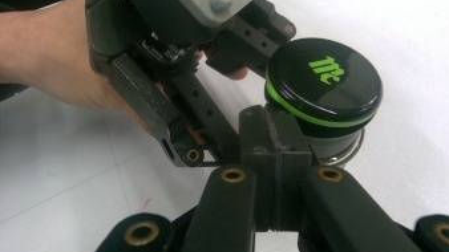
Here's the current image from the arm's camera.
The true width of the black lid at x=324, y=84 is 3.4cm.
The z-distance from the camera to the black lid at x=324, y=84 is 8.7cm.
